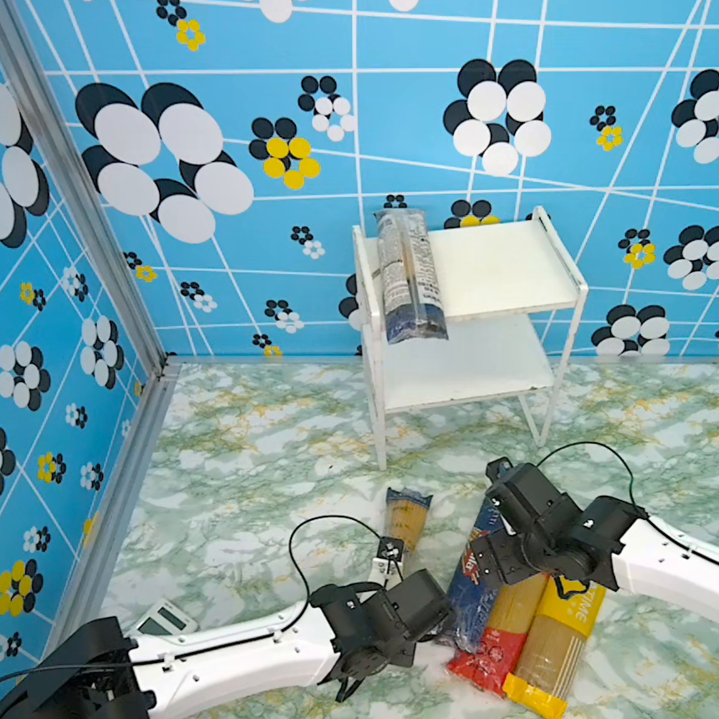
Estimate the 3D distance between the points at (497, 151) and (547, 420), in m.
0.433
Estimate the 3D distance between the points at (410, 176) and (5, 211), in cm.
57.5
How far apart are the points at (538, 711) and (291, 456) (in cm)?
56.6
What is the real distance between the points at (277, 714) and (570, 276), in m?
0.713
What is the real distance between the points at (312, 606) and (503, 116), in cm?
73.9
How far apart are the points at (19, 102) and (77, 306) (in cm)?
29.7
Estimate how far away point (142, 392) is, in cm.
123.2
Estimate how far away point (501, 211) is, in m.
1.012
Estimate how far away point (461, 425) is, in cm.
113.1
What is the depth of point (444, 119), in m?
0.908
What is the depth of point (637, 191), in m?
0.998
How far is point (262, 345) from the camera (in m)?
1.250
